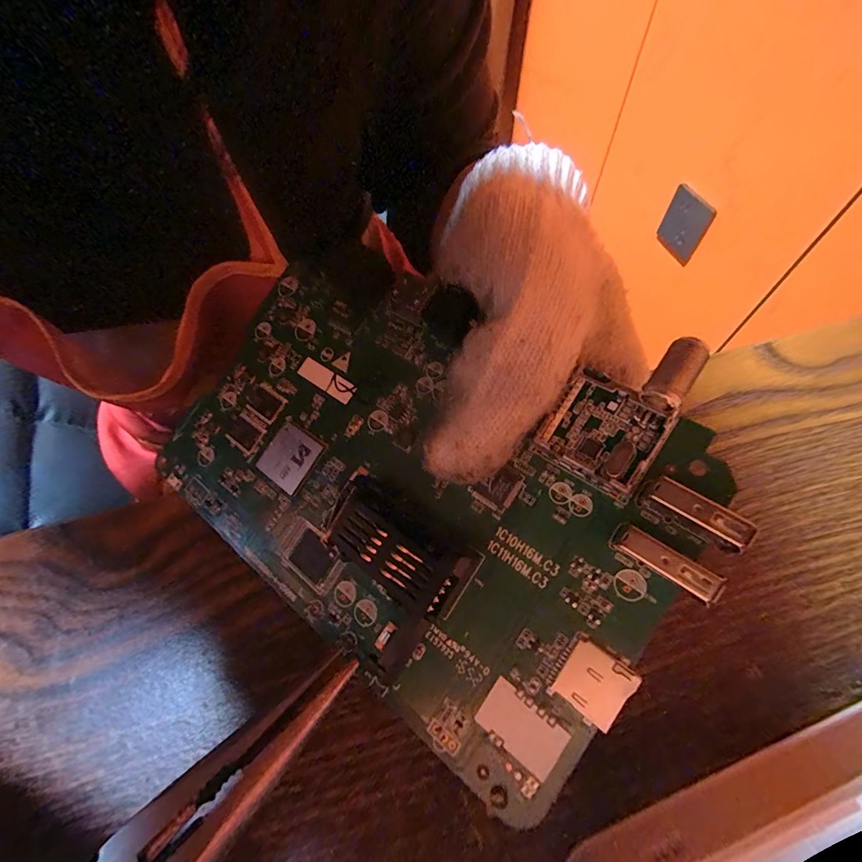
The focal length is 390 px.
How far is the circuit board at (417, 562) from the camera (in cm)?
11.7
